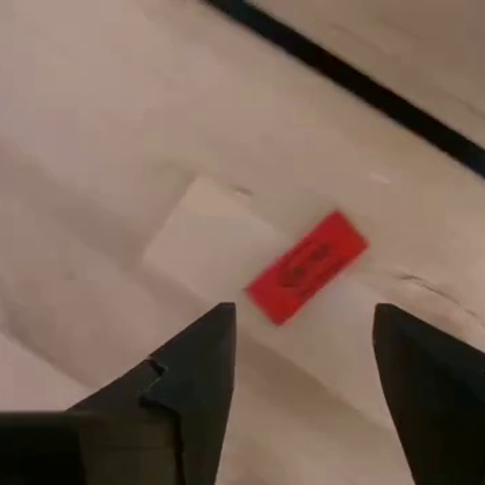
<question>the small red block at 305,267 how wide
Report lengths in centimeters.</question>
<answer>Probably around 1.9 cm.</answer>
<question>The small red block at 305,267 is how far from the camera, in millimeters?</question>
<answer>171 mm.</answer>
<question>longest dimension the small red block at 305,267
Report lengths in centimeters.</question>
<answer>5.0 cm end to end.</answer>
